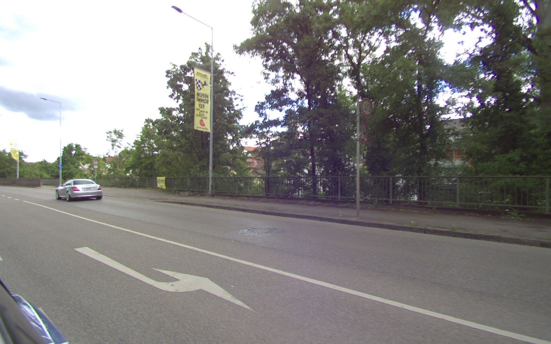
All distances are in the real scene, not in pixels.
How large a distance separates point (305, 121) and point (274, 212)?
13.7 ft

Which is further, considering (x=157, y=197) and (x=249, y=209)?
(x=157, y=197)

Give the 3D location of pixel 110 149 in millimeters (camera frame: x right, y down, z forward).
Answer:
(-23937, -3203, 42460)

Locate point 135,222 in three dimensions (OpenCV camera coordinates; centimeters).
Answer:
(-456, 161, 957)

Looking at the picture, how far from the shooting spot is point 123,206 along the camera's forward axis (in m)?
14.7

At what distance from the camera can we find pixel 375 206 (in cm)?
1114

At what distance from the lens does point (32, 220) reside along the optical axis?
10.3 m

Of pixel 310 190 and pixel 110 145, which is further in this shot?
pixel 110 145

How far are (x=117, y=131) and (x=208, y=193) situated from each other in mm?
31933

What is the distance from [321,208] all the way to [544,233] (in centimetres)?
634

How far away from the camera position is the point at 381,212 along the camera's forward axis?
387 inches

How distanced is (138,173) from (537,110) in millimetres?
32535

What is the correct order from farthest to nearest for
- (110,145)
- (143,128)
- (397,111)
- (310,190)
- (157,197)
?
(110,145) → (143,128) → (157,197) → (310,190) → (397,111)

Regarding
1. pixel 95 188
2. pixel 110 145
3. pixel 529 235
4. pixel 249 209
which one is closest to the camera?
pixel 529 235

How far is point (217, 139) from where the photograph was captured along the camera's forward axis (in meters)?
20.7

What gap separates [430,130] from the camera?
1131 cm

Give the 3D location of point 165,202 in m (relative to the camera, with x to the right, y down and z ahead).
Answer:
(-5.85, 1.59, 15.56)

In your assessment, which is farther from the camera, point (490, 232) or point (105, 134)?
point (105, 134)

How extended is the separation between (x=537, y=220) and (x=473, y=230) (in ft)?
9.08

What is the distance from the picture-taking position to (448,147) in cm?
1106

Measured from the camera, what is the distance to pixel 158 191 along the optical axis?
25133 mm

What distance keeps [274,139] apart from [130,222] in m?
13.3

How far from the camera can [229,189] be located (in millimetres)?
17950
